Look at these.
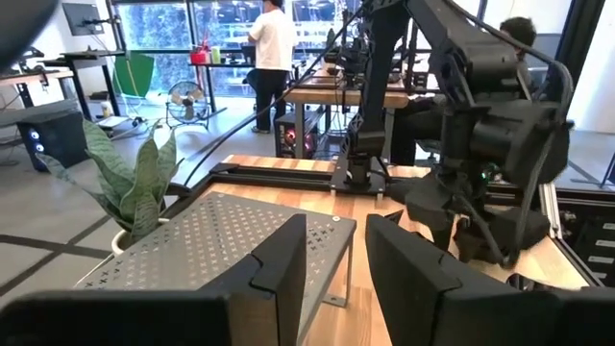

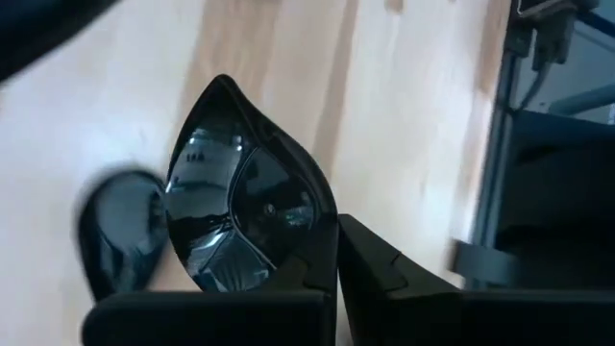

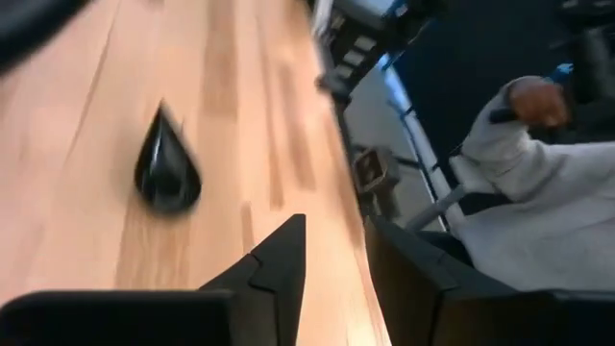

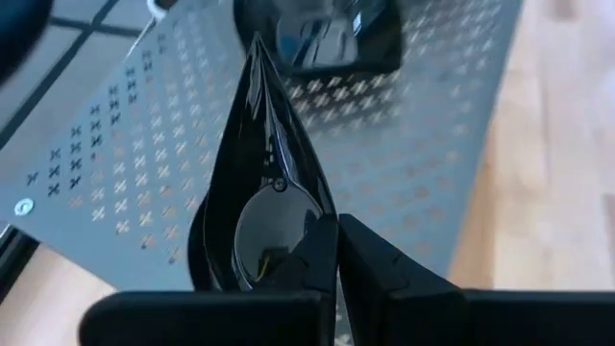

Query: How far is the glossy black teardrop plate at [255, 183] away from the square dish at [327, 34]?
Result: I get 10.9 cm.
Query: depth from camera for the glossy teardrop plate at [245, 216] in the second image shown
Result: The depth is 12.2 cm.
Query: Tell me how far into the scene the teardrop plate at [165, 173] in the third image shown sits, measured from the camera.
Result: 24.9 cm.
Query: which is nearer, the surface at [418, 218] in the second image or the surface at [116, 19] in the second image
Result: The surface at [116, 19] in the second image.
